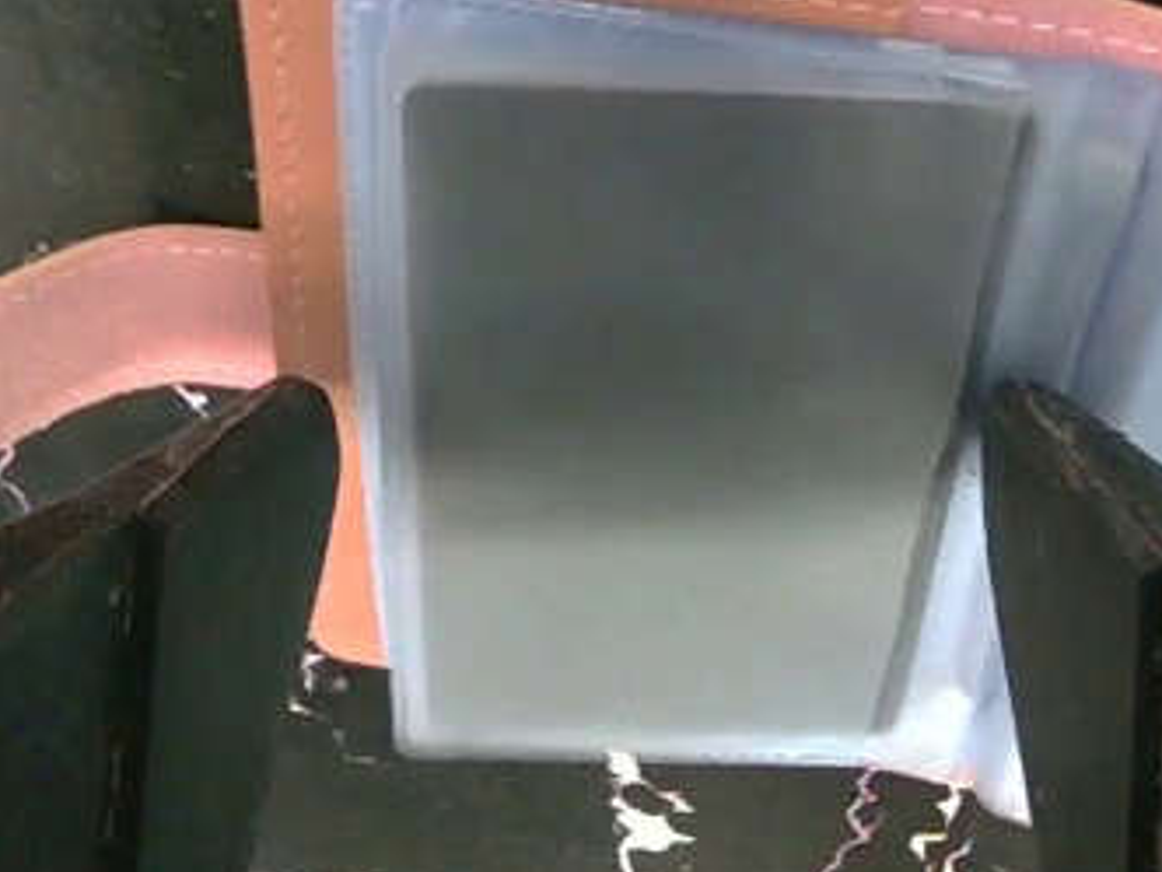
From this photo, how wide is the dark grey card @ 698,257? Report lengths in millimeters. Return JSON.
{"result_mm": 58}
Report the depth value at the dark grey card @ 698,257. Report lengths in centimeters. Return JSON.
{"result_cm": 14.4}
